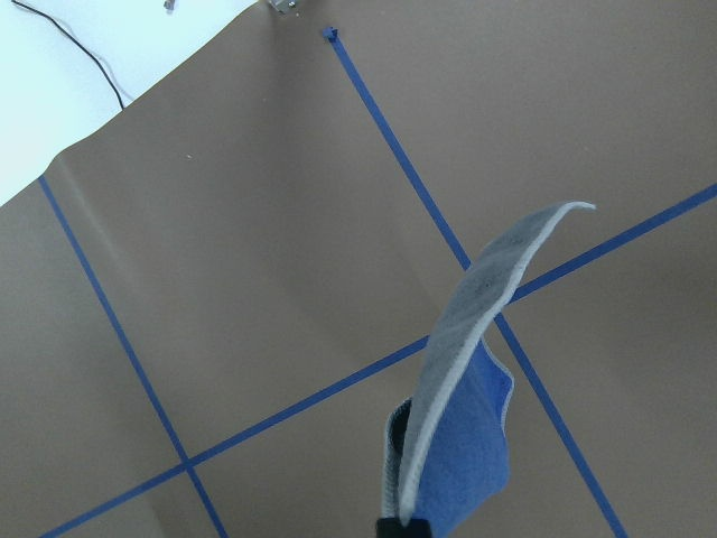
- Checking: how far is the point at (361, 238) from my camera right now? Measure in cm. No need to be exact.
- The camera is 54 centimetres from the point at (361, 238).
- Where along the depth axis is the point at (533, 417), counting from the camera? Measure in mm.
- About 506 millimetres.
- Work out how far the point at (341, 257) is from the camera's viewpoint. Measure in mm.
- I'd estimate 549 millimetres.
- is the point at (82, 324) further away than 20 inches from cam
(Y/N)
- Y
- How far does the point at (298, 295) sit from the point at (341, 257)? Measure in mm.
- Best guess: 64 millimetres.
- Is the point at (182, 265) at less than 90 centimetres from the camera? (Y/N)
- Y
